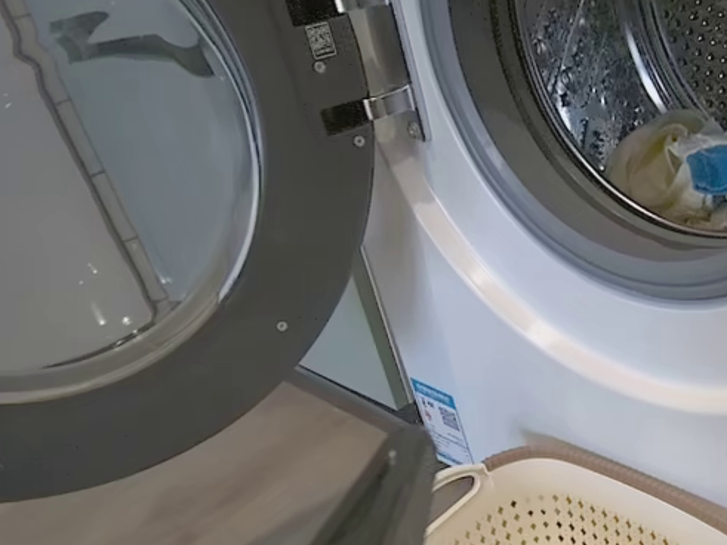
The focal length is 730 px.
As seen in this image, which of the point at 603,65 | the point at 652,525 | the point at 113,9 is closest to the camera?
the point at 113,9

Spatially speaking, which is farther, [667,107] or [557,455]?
[667,107]

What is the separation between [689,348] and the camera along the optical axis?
17.96 inches

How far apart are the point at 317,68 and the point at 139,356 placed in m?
0.224

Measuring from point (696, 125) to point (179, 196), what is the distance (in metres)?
0.425

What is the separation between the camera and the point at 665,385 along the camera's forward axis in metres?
0.480

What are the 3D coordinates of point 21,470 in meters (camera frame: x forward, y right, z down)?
(0.538, -0.217, 0.131)

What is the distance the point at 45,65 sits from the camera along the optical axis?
0.475 metres

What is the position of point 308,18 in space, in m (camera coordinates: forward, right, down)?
(0.509, -0.032, -0.161)

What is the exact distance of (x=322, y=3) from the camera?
513 millimetres

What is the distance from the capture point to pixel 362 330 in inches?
31.52

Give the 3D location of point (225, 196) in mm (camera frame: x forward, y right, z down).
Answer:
(531, -86, -49)

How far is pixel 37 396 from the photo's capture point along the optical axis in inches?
20.57

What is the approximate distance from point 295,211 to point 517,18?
211mm

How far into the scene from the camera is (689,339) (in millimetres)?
453

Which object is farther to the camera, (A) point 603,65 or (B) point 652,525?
(A) point 603,65

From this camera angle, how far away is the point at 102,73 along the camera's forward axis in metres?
0.486

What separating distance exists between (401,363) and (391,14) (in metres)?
0.372

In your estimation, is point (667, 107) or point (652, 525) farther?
point (667, 107)

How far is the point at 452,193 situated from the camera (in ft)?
1.897

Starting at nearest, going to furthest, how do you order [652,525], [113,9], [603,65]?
1. [113,9]
2. [652,525]
3. [603,65]

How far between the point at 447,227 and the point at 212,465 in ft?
1.836

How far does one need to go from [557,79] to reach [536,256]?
22.5 cm
